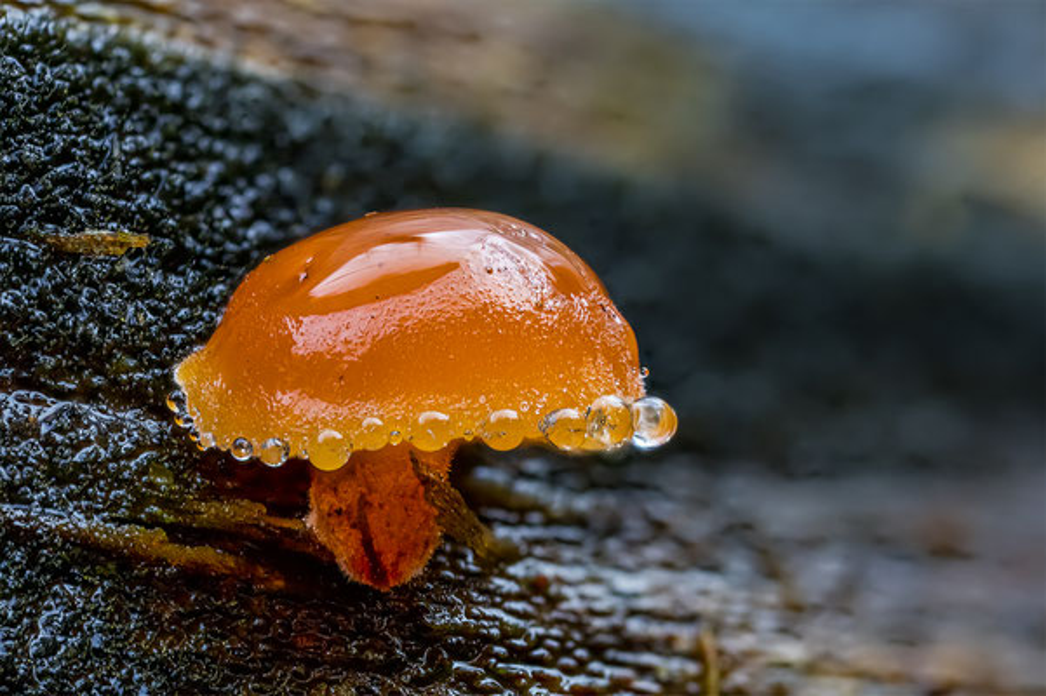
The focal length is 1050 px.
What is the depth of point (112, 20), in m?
0.043
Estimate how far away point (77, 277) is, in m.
0.038
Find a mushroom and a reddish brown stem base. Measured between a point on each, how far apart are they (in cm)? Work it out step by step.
Mushroom: pixel (413, 369), depth ≈ 3.1 cm
Reddish brown stem base: pixel (378, 514), depth ≈ 3.6 cm
Offset in the image plane ≈ 0.5 cm
Depth offset = 3.6 - 3.1 = 0.5 cm
Distance = sqrt(offset in the image plane^2 + depth offset^2) = sqrt(0.5^2 + 0.5^2) = 0.7 cm
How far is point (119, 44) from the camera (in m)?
0.043
